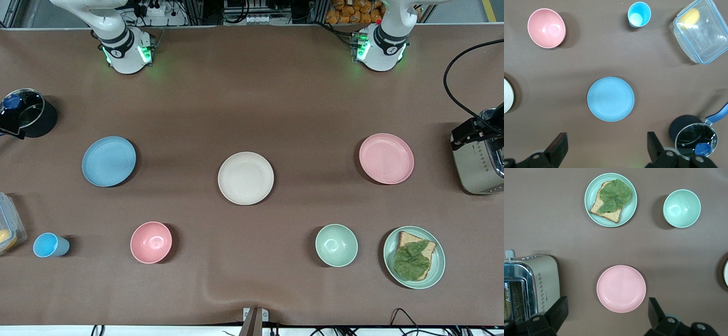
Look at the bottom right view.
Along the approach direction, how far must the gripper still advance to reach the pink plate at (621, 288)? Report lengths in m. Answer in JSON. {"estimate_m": 0.39}
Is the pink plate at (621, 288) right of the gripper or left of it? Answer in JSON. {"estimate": "right"}
